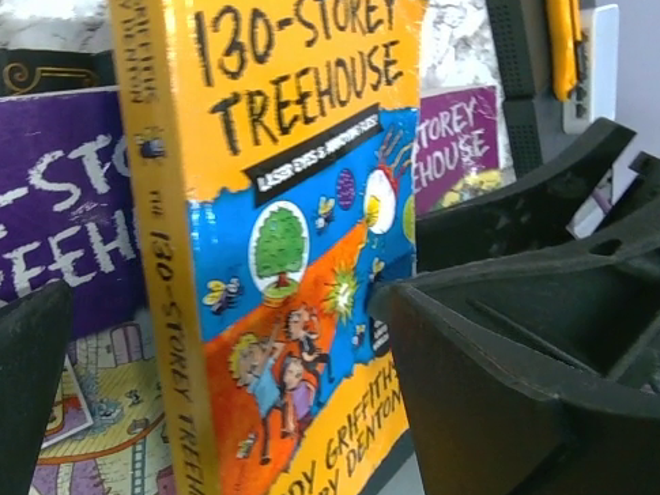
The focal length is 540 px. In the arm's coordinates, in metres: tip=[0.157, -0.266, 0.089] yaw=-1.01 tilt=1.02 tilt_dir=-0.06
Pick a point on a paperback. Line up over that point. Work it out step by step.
Paperback: at (267, 48)
Spot straight below the gripper: (228, 295)
Error right in the image ≈ 0.009 m
Error up in the image ≈ 0.067 m
Image right, in the arm's axes = (cos(yaw), sin(yaw)) = (cos(-1.01), sin(-1.01)) = (0.532, -0.847)
Image up, in the arm's axes = (-sin(yaw), cos(yaw)) = (0.847, 0.532)
Move = error right × image right + error up × image up = 0.009 × (0.532, -0.847) + 0.067 × (0.847, 0.532) = (0.062, 0.028) m
Target = tip + move = (0.157, -0.266) + (0.062, 0.028) = (0.219, -0.238) m
Length of the move = √(0.062² + 0.028²) = 0.068 m
Lined up before the move (within 0.02 m)? 0.068 ≥ 0.02, so no
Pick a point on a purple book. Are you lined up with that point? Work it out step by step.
Purple book: at (457, 129)
Spot straight below the gripper: (228, 295)
Error right in the image ≈ 0.218 m
Error up in the image ≈ 0.059 m
Image right, in the arm's axes = (cos(yaw), sin(yaw)) = (cos(-1.01), sin(-1.01)) = (0.532, -0.847)
Image up, in the arm's axes = (-sin(yaw), cos(yaw)) = (0.847, 0.532)
Move = error right × image right + error up × image up = 0.218 × (0.532, -0.847) + 0.059 × (0.847, 0.532) = (0.166, -0.153) m
Target = tip + move = (0.157, -0.266) + (0.166, -0.153) = (0.323, -0.419) m
Length of the move = √(0.166² + (-0.153)²) = 0.226 m
Lined up (within 0.02 m)? 0.226 ≥ 0.02, so no
